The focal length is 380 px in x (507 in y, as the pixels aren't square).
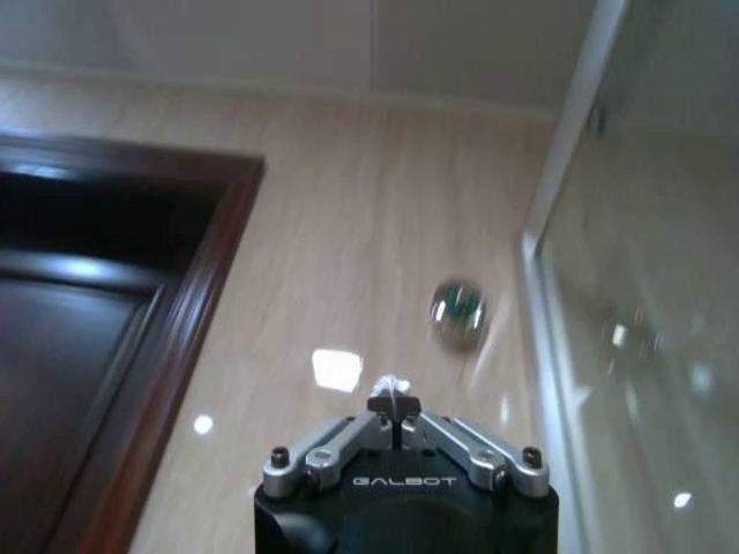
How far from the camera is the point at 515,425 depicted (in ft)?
1.644

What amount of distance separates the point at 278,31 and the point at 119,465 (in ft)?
2.260

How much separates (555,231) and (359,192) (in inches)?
13.80

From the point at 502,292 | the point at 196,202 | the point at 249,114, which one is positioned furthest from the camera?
the point at 249,114

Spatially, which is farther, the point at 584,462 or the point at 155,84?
the point at 155,84

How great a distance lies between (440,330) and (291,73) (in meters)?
0.594

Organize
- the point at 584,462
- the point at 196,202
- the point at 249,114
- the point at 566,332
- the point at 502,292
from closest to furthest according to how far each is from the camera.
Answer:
the point at 584,462 < the point at 566,332 < the point at 502,292 < the point at 196,202 < the point at 249,114

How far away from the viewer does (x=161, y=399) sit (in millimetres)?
509

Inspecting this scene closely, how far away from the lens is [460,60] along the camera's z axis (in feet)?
2.640

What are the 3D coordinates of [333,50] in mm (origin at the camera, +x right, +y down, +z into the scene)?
(-94, -384, 822)

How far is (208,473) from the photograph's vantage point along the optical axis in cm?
47.4

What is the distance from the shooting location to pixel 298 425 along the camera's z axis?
504mm

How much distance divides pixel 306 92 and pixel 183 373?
1.870 feet

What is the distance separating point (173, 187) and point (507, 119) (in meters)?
0.710

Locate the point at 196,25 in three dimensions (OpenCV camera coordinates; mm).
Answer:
(-398, -427, 824)

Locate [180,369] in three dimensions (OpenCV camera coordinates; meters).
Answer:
(-0.279, 0.095, 0.530)

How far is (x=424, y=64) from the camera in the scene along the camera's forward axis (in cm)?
81.7

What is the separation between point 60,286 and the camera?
715 mm

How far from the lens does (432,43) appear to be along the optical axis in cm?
79.1

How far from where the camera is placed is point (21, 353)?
65.8cm

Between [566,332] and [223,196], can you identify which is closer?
[566,332]

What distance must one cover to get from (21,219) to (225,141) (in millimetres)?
435

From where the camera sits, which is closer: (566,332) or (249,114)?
(566,332)
